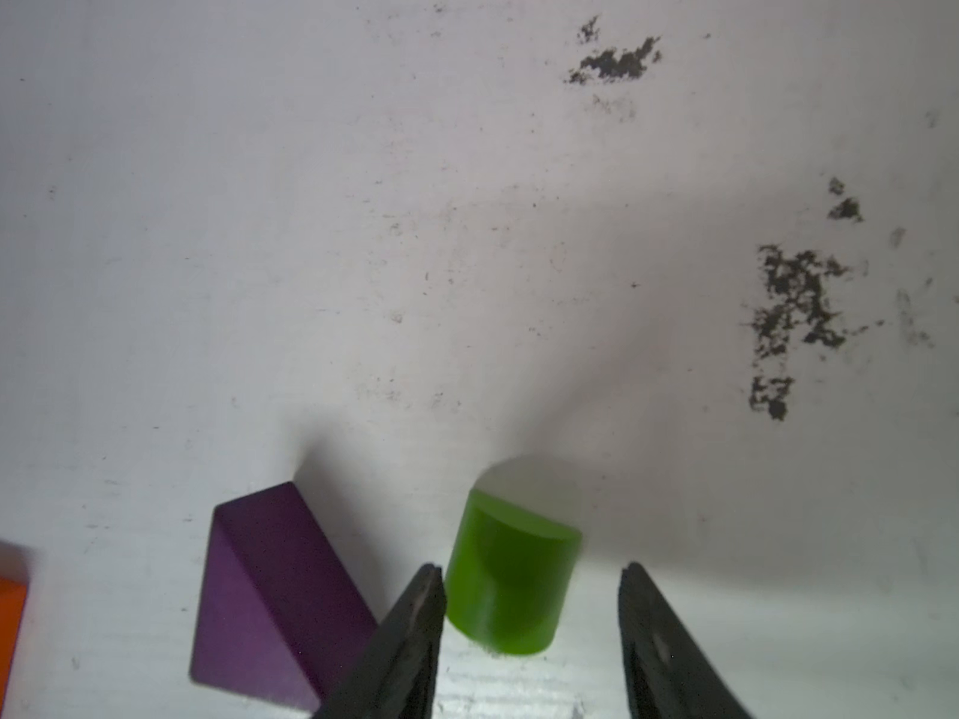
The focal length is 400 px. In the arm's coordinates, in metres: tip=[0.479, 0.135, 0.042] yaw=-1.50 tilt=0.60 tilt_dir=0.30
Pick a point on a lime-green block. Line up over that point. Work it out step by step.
Lime-green block: at (509, 598)
Spot straight below the gripper: (540, 566)
Error right in the image ~ -0.009 m
Error up in the image ~ -0.007 m
Image right, in the arm's axes = (cos(yaw), sin(yaw)) = (cos(-1.50), sin(-1.50)) = (0.071, -0.997)
Image up, in the arm's axes = (-sin(yaw), cos(yaw)) = (0.997, 0.071)
Move = error right * image right + error up * image up = -0.009 * (0.071, -0.997) + (-0.007) * (0.997, 0.071) = (-0.008, 0.008) m
New position = tip + move = (0.479, 0.135) + (-0.008, 0.008) = (0.471, 0.143) m
Length of the move = sqrt((-0.008)**2 + 0.008**2) = 0.011 m
Lined up before moving (within 0.02 m)? 0.011 < 0.02, so yes
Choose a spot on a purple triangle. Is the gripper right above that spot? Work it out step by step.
Purple triangle: at (268, 579)
Spot straight below the gripper: (540, 566)
Error right in the image ~ -0.070 m
Error up in the image ~ -0.003 m
Image right, in the arm's axes = (cos(yaw), sin(yaw)) = (cos(-1.50), sin(-1.50)) = (0.071, -0.997)
Image up, in the arm's axes = (-sin(yaw), cos(yaw)) = (0.997, 0.071)
Move = error right * image right + error up * image up = -0.070 * (0.071, -0.997) + (-0.003) * (0.997, 0.071) = (-0.008, 0.070) m
New position = tip + move = (0.479, 0.135) + (-0.008, 0.070) = (0.471, 0.205) m
Length of the move = sqrt((-0.008)**2 + 0.070**2) = 0.070 m
Lined up (within 0.02 m)? 0.070 >= 0.02, so no
